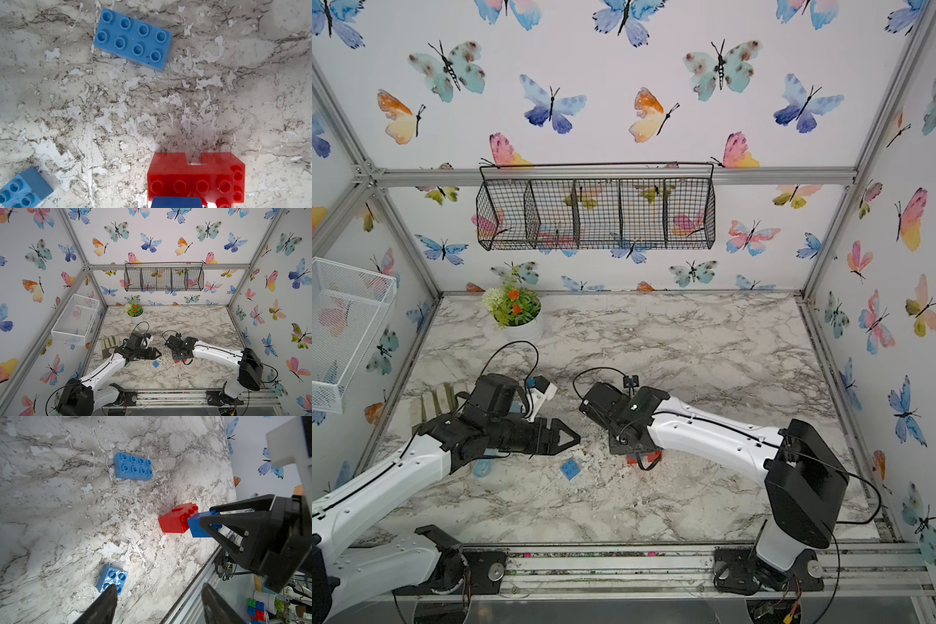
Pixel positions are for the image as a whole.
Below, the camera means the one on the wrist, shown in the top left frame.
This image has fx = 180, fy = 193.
the light blue oblong brick at (132, 39) tip-to-tip length	2.5 inches
the light blue oblong brick at (132, 39)–the small light blue square brick at (23, 193) distance	6.6 inches
